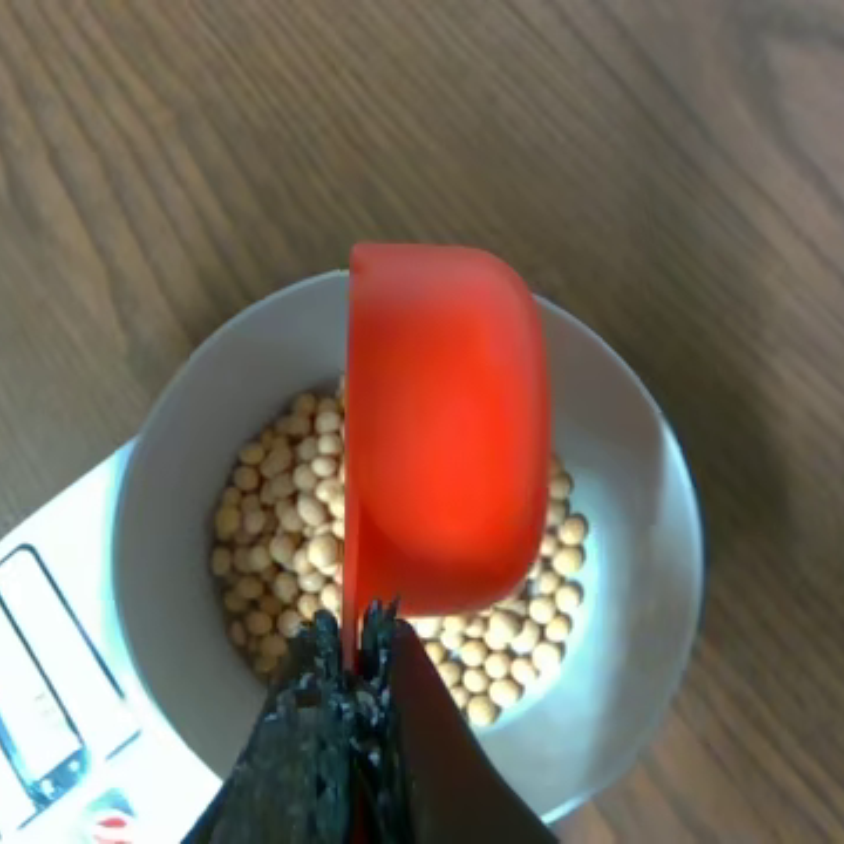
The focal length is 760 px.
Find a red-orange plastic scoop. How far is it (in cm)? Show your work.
Pixel: (446, 366)
Edge pixels: (444, 612), (449, 246)
Size in the image = √((449 − 444)² + (612 − 246)²) = 366 px
True size ≈ 5.6 cm
Distance from the camera = focal length × true size / size in the image = 760 × 5.6 / 366 = 11.6 cm
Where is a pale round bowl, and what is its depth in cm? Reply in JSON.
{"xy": [566, 739], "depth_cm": 15.8}
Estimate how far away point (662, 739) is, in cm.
21.3
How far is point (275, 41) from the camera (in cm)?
29.2
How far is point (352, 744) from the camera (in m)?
0.07
